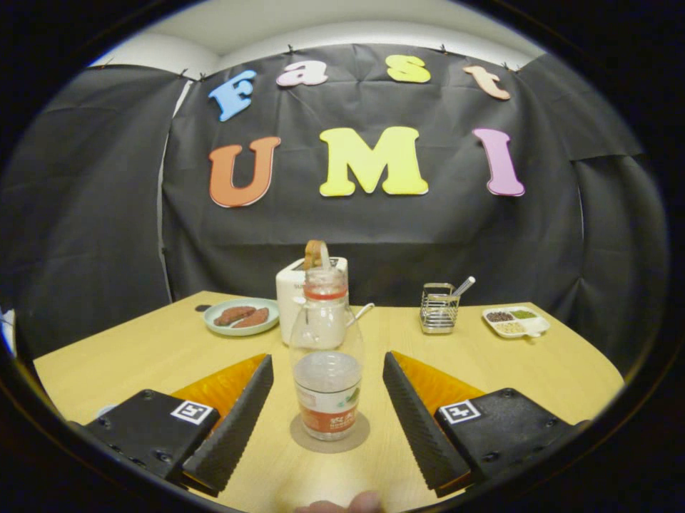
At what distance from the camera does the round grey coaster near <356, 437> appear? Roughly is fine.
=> About 0.19 m from the camera.
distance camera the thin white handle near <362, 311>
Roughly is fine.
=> Somewhere near 0.53 m.
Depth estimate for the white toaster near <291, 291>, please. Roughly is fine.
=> 0.39 m from the camera.
